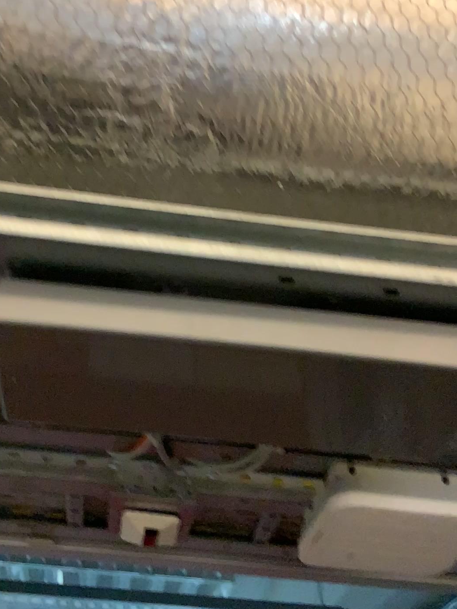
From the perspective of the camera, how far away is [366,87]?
0.76 meters

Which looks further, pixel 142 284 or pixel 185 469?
pixel 185 469

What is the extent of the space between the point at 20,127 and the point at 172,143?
0.54 feet

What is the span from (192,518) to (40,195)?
2.16 feet

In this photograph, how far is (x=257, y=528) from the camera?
3.72 feet

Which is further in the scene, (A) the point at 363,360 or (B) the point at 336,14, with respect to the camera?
(B) the point at 336,14

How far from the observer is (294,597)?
107 inches

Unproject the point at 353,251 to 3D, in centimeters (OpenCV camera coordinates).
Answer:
(12, -5, 67)

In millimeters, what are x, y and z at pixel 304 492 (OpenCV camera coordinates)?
(108, 269, 1022)

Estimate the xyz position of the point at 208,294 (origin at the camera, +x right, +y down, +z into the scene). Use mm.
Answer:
(-19, -9, 670)

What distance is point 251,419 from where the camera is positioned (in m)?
0.73

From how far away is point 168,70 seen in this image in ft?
2.43

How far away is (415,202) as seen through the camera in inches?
31.5

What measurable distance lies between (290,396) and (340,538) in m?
0.37

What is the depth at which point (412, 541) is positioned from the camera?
96 centimetres

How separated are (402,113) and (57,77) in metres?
0.37

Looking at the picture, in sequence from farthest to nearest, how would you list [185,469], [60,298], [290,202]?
[185,469], [290,202], [60,298]

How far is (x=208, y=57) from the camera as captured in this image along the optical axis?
746 mm

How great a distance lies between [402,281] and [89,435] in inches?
16.7

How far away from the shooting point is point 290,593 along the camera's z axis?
2681mm

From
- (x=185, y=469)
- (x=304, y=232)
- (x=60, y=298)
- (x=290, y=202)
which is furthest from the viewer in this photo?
(x=185, y=469)

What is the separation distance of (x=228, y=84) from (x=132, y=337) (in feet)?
0.99

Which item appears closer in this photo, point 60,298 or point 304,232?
point 60,298
